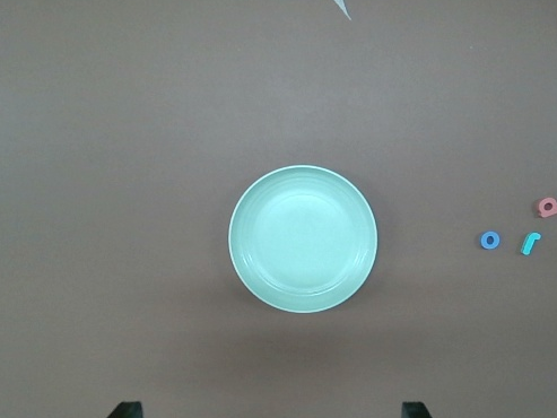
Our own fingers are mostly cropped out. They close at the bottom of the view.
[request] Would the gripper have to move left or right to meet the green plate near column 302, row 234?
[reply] Right
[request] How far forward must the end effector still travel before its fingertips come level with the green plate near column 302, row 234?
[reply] Around 44.1 centimeters
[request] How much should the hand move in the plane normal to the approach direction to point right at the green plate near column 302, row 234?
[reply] Right by 1.0 centimeters, up by 3.9 centimeters
